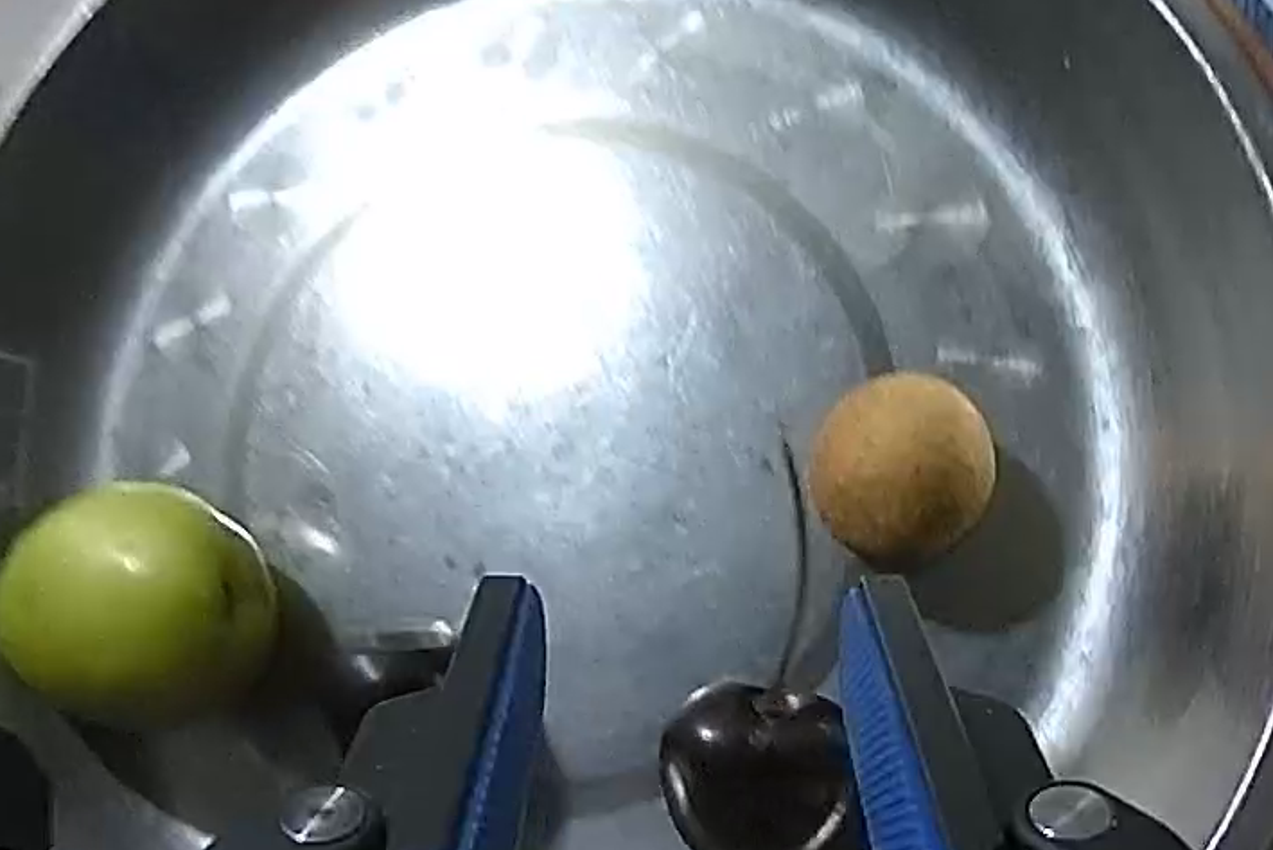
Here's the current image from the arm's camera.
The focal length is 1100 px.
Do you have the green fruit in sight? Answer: Yes
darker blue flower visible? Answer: No
